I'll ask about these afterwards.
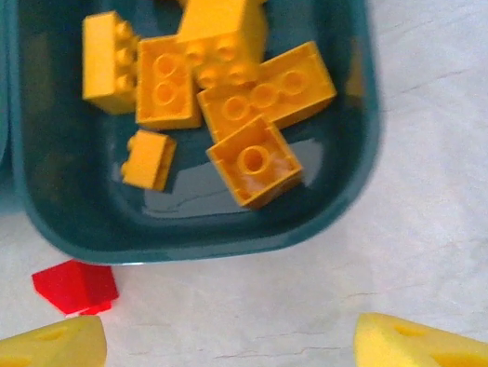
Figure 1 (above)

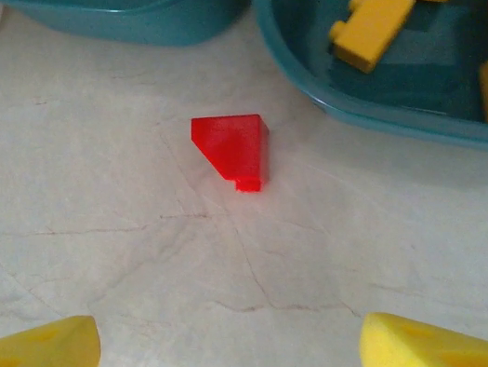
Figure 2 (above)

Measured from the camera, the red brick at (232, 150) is 16.1cm away.
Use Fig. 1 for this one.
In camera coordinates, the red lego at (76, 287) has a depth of 19.0cm.
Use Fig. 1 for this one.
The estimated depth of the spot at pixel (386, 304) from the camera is 19.0cm.
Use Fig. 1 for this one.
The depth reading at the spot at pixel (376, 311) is 19.1cm.
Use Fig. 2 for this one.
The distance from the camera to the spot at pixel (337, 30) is 17.2cm.
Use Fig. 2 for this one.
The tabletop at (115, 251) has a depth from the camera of 20.3cm.
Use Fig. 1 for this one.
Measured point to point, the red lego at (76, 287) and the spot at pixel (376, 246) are 16.2cm apart.
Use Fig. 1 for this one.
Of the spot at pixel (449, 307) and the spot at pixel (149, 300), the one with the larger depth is the spot at pixel (149, 300).
